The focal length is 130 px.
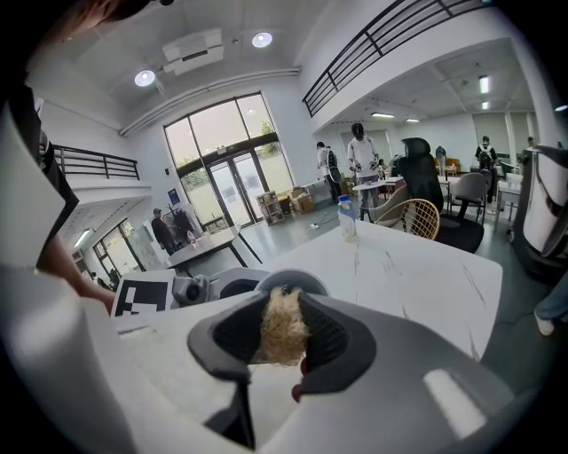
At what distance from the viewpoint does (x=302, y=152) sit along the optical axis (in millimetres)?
3952

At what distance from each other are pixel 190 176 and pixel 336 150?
16.403 ft

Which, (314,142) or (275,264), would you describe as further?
(314,142)

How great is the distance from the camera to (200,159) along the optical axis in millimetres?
3543

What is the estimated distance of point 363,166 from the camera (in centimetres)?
178.0

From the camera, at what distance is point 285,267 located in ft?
1.737

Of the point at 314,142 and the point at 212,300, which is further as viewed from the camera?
the point at 314,142

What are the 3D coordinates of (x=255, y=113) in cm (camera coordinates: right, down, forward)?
(-99.4, -371.3, 354.0)

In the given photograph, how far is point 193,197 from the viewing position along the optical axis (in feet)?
12.390

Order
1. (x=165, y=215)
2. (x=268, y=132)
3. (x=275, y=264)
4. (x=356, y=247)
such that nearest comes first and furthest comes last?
(x=356, y=247) < (x=275, y=264) < (x=165, y=215) < (x=268, y=132)

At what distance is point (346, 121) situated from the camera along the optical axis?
3.715m

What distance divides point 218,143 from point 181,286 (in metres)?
4.830

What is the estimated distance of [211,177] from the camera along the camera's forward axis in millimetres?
3785

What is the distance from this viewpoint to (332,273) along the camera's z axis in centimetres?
41.2

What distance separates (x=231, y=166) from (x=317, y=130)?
9.873 feet

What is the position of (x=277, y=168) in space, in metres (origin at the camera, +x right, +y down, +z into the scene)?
(-0.271, -1.948, 4.156)

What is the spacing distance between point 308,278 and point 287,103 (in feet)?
17.283

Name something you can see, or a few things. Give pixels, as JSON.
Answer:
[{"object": "scrubber", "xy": [282, 327]}]
